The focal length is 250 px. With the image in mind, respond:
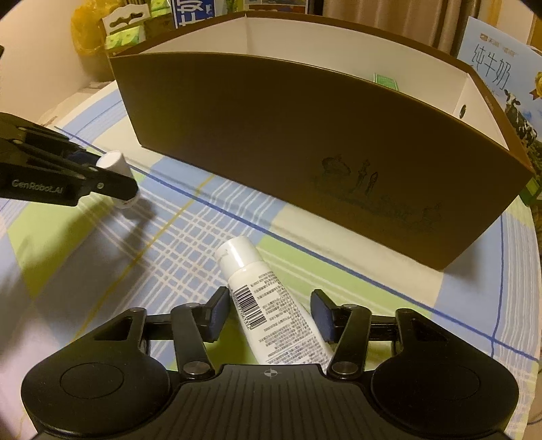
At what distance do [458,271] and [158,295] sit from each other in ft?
0.804

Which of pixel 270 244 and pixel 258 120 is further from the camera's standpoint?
pixel 270 244

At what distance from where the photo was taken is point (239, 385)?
0.170 ft

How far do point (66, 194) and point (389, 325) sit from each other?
0.618 ft

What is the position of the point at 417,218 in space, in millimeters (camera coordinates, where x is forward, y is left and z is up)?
(150, -98, 11)

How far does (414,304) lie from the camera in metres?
0.164

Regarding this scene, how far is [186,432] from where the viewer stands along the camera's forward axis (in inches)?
1.40

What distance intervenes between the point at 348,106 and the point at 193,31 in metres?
0.260

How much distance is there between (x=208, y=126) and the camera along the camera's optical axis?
0.182m

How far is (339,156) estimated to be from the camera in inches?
5.79

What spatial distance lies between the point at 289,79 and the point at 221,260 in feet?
0.370

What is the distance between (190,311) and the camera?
0.299ft

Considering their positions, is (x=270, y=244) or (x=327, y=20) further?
(x=327, y=20)

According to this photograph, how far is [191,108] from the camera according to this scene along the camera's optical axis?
0.573 feet

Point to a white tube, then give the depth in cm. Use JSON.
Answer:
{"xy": [267, 304], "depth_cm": 12.5}

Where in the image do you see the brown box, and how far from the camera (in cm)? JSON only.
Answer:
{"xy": [305, 142], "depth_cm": 15.2}

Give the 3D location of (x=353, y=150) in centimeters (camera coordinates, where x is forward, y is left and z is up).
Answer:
(13.8, -4.8, 5.0)

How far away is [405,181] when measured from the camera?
0.135 m

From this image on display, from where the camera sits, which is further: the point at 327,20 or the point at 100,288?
the point at 327,20
